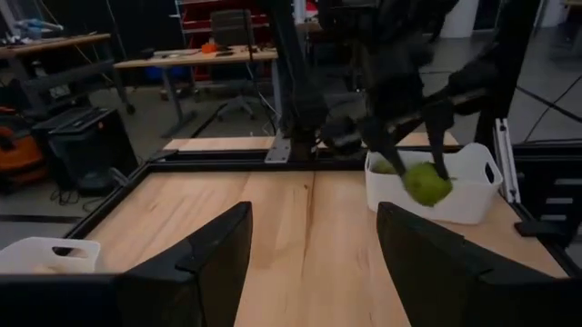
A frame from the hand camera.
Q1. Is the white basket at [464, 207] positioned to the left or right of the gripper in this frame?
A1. Right

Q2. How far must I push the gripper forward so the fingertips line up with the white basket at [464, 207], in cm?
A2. Roughly 29.8 cm

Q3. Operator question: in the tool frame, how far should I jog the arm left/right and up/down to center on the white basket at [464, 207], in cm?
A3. Right by 24.7 cm / down by 15.4 cm

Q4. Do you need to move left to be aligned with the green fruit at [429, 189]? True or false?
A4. False

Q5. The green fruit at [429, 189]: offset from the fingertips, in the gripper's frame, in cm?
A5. Right by 13.2 cm / down by 7.2 cm / forward by 18.5 cm

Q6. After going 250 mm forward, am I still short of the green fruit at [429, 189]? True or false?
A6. False

